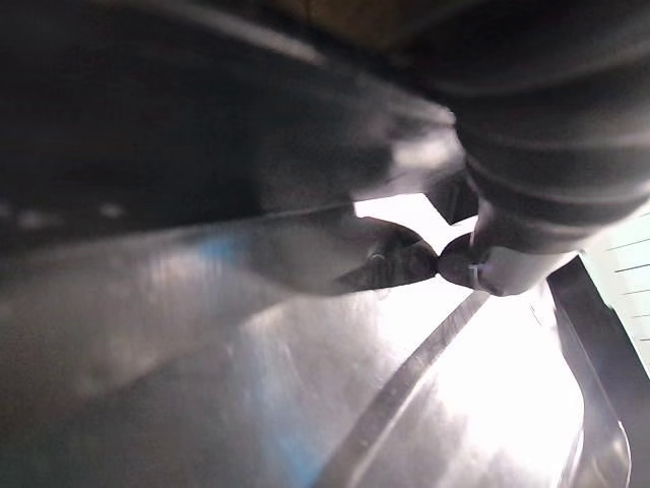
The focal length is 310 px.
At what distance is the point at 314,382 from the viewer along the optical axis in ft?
0.271

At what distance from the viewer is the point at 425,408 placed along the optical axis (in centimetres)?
10.7

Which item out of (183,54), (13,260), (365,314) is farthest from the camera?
(365,314)

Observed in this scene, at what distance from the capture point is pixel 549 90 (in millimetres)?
48

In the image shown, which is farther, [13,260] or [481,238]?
[481,238]

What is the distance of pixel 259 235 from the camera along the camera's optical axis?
82 mm

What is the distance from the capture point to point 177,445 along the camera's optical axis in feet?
0.197

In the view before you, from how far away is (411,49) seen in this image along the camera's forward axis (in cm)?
5.4

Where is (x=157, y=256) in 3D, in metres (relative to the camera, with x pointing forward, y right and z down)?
(0.066, -0.038, 0.001)

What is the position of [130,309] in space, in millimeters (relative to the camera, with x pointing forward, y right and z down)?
(61, -40, 11)

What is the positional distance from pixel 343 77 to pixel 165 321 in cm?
5.7

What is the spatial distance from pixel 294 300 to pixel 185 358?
3.5 centimetres

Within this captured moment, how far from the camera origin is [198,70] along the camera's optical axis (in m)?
0.034

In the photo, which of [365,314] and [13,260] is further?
[365,314]

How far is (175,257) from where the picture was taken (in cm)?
6.8

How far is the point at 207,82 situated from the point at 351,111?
2.2 cm

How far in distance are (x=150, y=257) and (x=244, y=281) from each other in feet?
0.069

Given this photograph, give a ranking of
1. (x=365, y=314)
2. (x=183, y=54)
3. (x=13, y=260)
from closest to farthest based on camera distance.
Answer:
(x=183, y=54) < (x=13, y=260) < (x=365, y=314)

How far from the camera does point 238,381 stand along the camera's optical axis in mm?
70

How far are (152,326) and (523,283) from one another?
8.8cm

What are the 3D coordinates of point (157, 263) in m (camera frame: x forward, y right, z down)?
(0.066, -0.038, 0.002)

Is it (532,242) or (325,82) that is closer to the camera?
(325,82)
